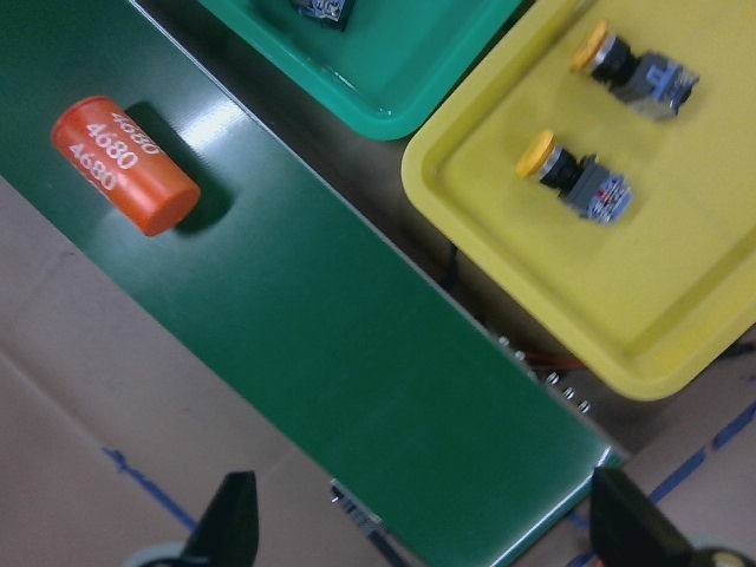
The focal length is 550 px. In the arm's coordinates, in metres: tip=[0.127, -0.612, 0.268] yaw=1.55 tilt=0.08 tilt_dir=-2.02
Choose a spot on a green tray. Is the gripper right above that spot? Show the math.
Green tray: pixel (382, 73)
Spot straight below the gripper: (421, 352)
Error right in the picture ≈ -0.026 m
Error up in the picture ≈ 0.199 m
Picture right, in the arm's axes = (cos(yaw), sin(yaw)) = (cos(1.55), sin(1.55)) = (0.021, 1.000)
Picture up, in the arm's axes = (-sin(yaw), cos(yaw)) = (-1.000, 0.021)
Move = error right · picture right + error up · picture up = -0.026 · (0.021, 1.000) + 0.199 · (-1.000, 0.021) = (-0.200, -0.022) m
Goal = tip + move = (0.127, -0.612) + (-0.200, -0.022) = (-0.073, -0.634) m
Distance to move = √((-0.200)² + (-0.022)²) = 0.201 m
Lined up (within 0.02 m)? 0.201 ≥ 0.02, so no
